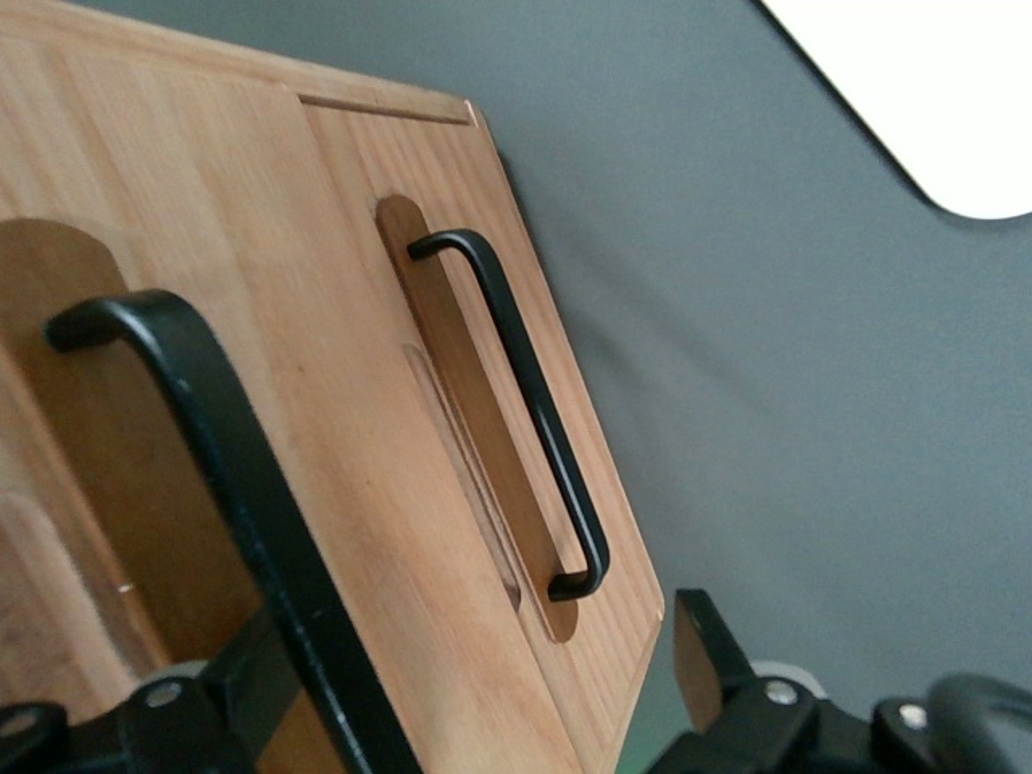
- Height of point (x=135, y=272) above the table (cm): 26.7
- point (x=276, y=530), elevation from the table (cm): 29.0
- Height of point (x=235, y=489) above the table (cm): 29.3
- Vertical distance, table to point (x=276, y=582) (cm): 29.4
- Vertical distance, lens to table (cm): 36.1
